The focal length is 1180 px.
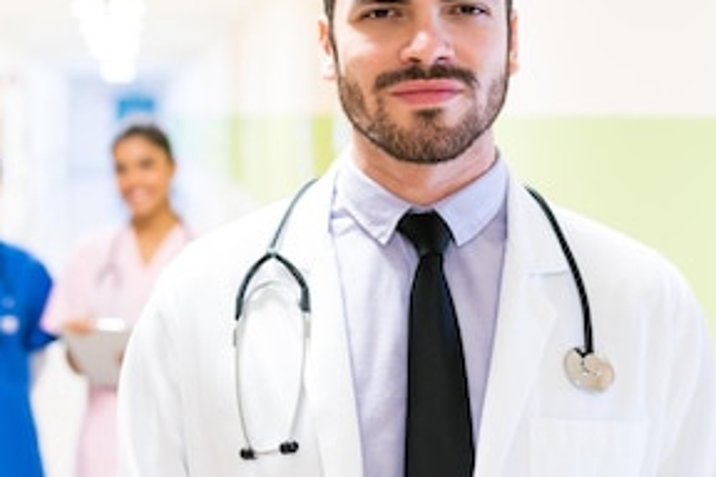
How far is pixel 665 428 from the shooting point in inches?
49.7

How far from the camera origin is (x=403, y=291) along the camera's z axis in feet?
4.18

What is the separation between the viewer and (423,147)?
1.18m

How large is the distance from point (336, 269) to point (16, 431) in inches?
60.6

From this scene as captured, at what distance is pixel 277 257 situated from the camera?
1252 millimetres

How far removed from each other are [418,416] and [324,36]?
42 cm

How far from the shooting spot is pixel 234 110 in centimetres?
1149

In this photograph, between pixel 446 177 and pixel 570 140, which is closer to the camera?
pixel 446 177

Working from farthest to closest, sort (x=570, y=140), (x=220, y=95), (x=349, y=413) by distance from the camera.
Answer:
(x=220, y=95) → (x=570, y=140) → (x=349, y=413)

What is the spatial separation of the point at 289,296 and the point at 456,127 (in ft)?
0.83

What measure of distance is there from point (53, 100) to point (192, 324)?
22.3 m

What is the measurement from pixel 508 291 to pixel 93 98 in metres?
28.4

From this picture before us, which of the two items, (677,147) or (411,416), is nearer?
(411,416)

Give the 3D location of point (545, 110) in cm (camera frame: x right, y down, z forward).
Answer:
(53, -37, 345)

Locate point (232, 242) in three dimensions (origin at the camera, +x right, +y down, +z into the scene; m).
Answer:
(-0.14, 0.00, 1.31)

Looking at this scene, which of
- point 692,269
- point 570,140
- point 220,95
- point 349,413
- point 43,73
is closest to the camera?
point 349,413

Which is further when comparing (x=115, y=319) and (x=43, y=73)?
(x=43, y=73)

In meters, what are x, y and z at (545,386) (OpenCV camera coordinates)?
(0.18, 0.15, 1.22)

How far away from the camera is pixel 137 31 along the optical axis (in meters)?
11.6

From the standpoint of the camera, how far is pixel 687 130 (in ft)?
8.19

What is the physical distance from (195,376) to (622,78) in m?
1.87

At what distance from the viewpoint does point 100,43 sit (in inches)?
525

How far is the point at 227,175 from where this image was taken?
12.3 m
